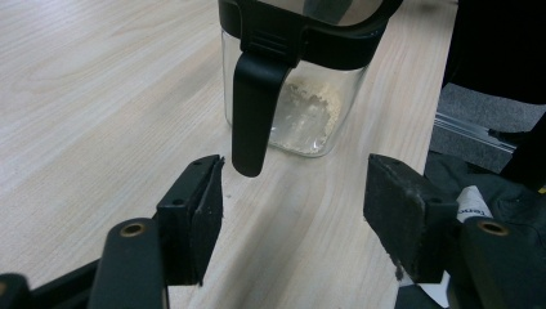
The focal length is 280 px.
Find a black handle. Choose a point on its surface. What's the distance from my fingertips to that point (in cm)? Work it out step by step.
Where the fingertips would meet: at (296, 173), depth ≈ 11.4 cm
Black handle: at (262, 72), depth ≈ 10.4 cm
Ahead = object depth - fingertip depth = 10.4 - 11.4 = -1.0 cm
Right of the fingertips ≈ -1.4 cm
Down from the fingertips ≈ -3.8 cm
Straight-line distance = sqrt(ahead^2 + right^2 + down^2) = sqrt((-1.0)^2 + (-1.4)^2 + (-3.8)^2) = 4.2 cm
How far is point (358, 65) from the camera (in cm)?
11.7
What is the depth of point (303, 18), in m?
0.096
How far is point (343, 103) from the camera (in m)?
0.140
